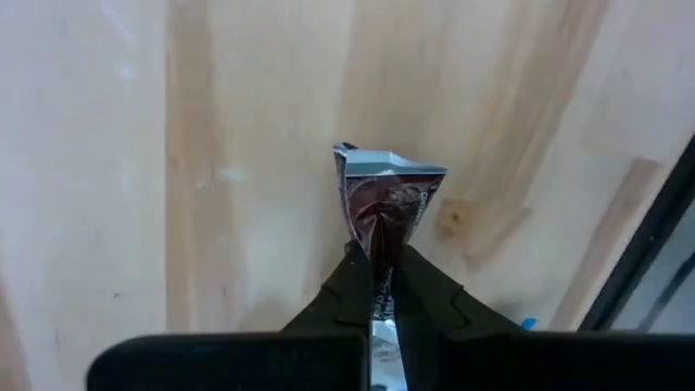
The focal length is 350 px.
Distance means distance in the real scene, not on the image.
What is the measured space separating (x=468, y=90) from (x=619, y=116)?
62 millimetres

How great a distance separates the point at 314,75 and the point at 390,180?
37mm

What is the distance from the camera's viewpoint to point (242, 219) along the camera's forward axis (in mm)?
112

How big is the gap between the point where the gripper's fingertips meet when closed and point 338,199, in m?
0.02

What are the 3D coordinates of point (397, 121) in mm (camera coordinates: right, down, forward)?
(15, -24, 109)

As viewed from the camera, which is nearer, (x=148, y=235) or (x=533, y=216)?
(x=148, y=235)

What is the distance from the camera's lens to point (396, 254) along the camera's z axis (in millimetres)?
97

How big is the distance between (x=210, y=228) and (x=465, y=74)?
0.09 metres

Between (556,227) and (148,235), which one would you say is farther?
(556,227)

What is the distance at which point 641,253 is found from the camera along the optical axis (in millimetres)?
159

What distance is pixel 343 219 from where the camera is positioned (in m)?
0.12

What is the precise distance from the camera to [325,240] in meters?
0.12

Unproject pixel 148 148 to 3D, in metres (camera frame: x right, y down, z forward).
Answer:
(-0.056, -0.014, 0.097)

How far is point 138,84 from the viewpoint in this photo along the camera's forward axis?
9.0 cm

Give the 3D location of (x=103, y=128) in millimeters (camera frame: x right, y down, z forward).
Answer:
(-66, -19, 93)

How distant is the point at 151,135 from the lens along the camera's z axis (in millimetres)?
96

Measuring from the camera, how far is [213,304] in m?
0.12

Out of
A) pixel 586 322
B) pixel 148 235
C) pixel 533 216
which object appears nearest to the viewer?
pixel 148 235

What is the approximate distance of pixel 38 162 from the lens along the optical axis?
0.304 feet

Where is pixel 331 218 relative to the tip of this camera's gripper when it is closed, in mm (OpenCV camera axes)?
(-16, -12, 9)

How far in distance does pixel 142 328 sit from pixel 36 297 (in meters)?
0.03

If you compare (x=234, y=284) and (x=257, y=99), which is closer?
(x=257, y=99)

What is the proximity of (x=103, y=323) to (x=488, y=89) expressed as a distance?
14.8 centimetres

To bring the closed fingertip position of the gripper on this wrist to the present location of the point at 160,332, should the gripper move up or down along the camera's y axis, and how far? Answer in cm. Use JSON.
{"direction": "down", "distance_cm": 2.9}

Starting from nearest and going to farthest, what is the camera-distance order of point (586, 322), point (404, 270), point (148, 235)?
point (404, 270) < point (148, 235) < point (586, 322)

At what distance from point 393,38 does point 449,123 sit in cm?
3.2

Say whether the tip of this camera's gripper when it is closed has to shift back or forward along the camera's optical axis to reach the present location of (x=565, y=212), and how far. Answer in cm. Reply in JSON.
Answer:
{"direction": "forward", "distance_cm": 2.9}
